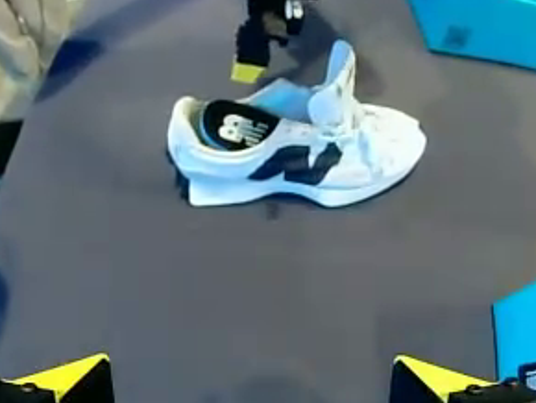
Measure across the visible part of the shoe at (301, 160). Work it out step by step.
Real span ≈ 14.4 cm
Endpoints: (273, 81), (318, 205)
Apparent span = √((318 − 273)² + (205 − 81)²) = 132 px
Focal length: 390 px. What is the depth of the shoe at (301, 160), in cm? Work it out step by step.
Depth = focal length × real span ÷ apparent span = 390 × 14.4 ÷ 132 = 42.5 cm
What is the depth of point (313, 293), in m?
0.40
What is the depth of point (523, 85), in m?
0.51
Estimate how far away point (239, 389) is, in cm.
36.2
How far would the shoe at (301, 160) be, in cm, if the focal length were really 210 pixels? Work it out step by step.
Depth = focal length × real span ÷ apparent span = 210 × 14.4 ÷ 132 = 22.9 cm
